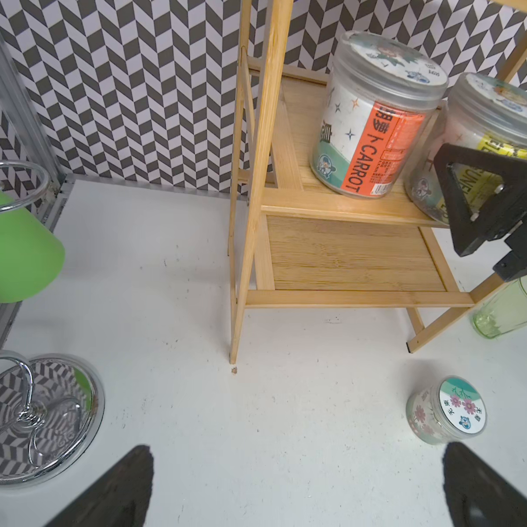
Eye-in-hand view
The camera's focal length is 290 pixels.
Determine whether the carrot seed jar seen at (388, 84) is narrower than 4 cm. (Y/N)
N
